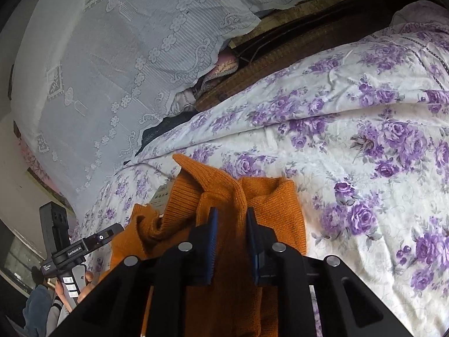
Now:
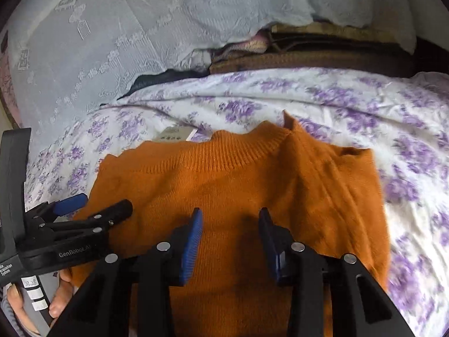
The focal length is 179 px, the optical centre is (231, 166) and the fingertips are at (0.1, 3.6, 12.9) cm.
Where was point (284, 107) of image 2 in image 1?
[232, 143]
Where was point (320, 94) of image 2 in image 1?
[257, 117]
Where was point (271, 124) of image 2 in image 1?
[217, 170]
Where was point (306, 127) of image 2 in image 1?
[243, 164]
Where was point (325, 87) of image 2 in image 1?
[269, 102]
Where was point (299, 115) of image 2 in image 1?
[241, 150]
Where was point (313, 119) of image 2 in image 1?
[258, 147]
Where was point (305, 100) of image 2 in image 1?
[247, 129]
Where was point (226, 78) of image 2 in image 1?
[193, 125]
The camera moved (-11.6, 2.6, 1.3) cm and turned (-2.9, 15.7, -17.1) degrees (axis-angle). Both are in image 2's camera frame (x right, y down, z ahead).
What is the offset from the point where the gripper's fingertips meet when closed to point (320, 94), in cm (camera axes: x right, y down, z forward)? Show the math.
Match in image 1: (257, 117)
Lens distortion: too large to triangulate
Estimated depth ≈ 18.9 cm
Right of the camera ≈ 10.9 cm
Down from the camera ≈ -8.9 cm
Offset = (right, down, depth) - fingertips = (10.9, -8.9, 18.9) - (0.1, 3.6, 12.9) = (10.8, -12.5, 6.0) cm
Between the fingers? no
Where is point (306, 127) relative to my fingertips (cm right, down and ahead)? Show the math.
Match in image 1: (243, 164)
Lens distortion: small
With the camera's turn undone = (243, 164) rotated by (2.9, -15.7, 17.1) degrees = (196, 151)
Shift in x = 196 - 306 = -110 px
Pixels from centre = 196 - 231 = -35 px
Depth = (focal length * move right - pixels from centre * move ahead) / shift = (179 * (-11.6) - (-35) * 1.3) / (-110) = (-2076.4 - (-45.5)) / (-110) = -2030.9 / (-110) = 18.5 cm
Right of the camera ≈ 8.3 cm
Down from the camera ≈ -4.4 cm
Offset = (right, down, depth) - fingertips = (8.3, -4.4, 18.5) - (0.1, 3.6, 12.9) = (8.2, -8.0, 5.6) cm
Between the fingers? no
